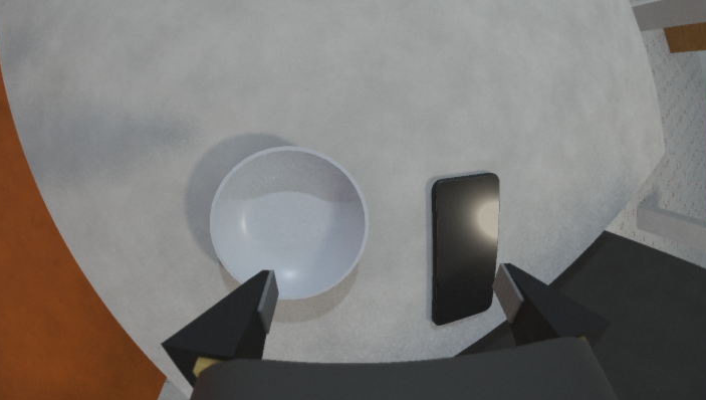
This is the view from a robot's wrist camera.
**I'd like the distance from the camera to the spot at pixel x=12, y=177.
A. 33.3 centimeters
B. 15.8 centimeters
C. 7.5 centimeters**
A. 33.3 centimeters

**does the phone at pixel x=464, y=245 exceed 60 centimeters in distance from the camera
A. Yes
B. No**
B. No

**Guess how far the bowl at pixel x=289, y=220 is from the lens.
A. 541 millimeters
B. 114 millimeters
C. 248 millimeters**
C. 248 millimeters

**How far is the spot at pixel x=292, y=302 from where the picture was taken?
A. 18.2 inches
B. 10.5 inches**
B. 10.5 inches

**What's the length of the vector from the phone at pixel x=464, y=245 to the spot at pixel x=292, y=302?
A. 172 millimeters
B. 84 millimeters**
A. 172 millimeters

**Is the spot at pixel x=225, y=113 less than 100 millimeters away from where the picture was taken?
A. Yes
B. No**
B. No

